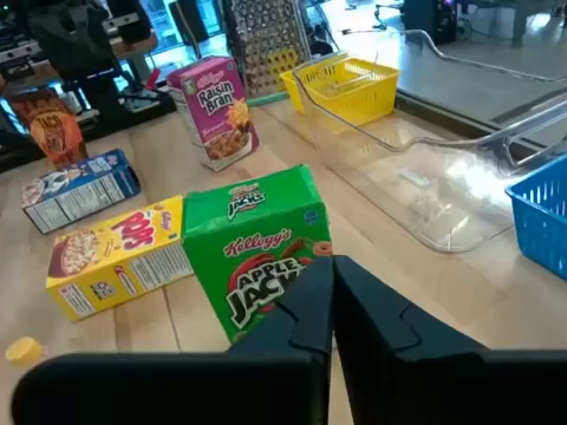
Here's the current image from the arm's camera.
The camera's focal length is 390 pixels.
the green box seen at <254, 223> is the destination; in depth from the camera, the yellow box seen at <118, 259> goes closer
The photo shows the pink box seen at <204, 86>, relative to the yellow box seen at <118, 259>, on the right.
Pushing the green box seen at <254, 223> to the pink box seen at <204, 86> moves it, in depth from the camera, farther
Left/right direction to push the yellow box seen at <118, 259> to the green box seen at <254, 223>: right.
